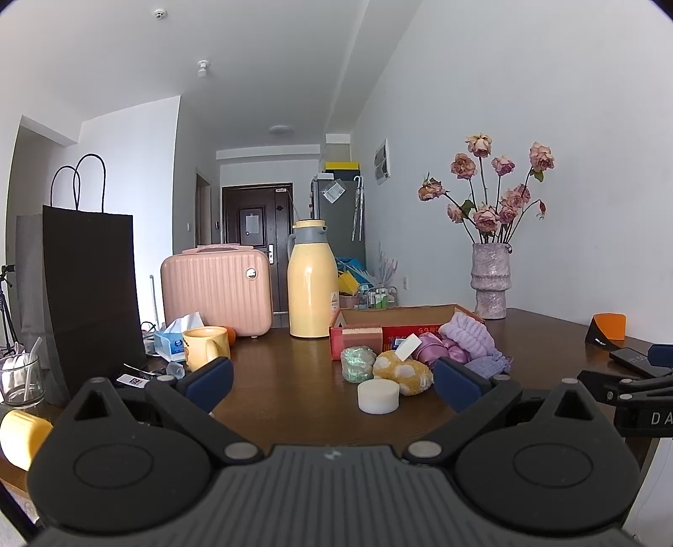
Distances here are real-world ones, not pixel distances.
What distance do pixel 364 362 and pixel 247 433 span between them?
23.1 centimetres

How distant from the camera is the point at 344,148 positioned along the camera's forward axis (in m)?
4.055

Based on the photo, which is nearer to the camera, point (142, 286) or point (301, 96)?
point (142, 286)

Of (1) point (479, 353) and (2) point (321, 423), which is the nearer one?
(2) point (321, 423)

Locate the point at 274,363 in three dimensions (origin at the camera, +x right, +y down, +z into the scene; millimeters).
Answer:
(-127, 173, 631)

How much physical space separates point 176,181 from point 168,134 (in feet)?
1.706

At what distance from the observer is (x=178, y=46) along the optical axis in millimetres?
1796

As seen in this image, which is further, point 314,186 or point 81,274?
point 314,186

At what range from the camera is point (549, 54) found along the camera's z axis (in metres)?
0.646

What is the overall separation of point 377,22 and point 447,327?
87.82 inches

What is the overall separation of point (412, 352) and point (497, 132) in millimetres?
1067

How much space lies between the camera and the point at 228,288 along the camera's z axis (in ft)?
2.606

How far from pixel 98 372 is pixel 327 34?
102.09 inches

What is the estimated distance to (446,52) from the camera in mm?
1293

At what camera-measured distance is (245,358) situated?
66.2 cm

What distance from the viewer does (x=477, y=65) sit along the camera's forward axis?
106.9 cm

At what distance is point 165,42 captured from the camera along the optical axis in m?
1.678

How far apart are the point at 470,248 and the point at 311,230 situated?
3.009ft

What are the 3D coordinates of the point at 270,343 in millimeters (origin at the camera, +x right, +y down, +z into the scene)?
(-165, 161, 783)

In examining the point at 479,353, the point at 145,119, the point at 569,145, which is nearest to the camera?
the point at 479,353

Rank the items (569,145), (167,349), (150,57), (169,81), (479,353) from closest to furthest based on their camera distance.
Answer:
(479,353), (167,349), (569,145), (150,57), (169,81)

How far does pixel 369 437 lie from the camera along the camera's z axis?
348mm

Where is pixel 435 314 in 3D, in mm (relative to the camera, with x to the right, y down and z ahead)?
(278, 94, 837)
